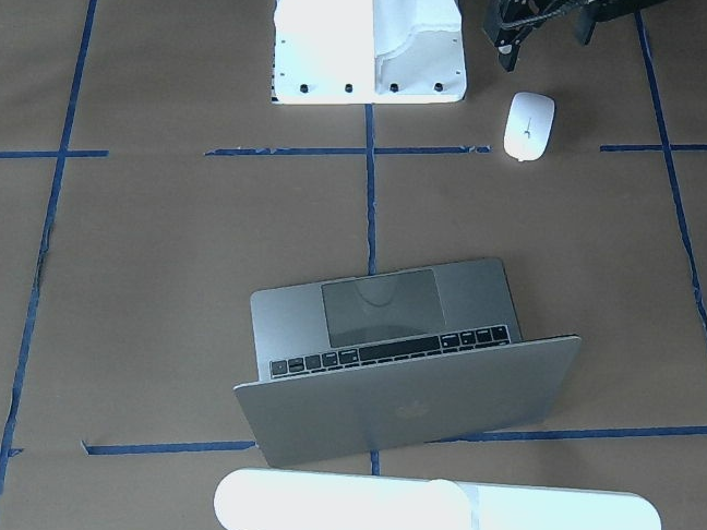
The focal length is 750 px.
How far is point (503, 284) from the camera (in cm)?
91.6
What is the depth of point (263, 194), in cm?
96.4
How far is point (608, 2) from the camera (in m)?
0.600
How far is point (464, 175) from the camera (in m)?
0.988
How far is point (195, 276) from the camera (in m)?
0.916
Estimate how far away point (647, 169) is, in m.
1.008
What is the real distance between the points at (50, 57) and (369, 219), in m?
0.511
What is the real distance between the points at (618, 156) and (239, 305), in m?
0.537
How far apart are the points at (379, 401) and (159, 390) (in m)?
0.299
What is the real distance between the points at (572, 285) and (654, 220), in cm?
14.9
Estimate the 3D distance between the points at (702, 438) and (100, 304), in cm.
71.3
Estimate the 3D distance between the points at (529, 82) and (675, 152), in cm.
22.4
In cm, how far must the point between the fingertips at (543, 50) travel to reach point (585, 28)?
4.7
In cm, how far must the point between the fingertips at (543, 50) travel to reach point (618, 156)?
28.0
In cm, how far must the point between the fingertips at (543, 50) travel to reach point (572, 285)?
28.1
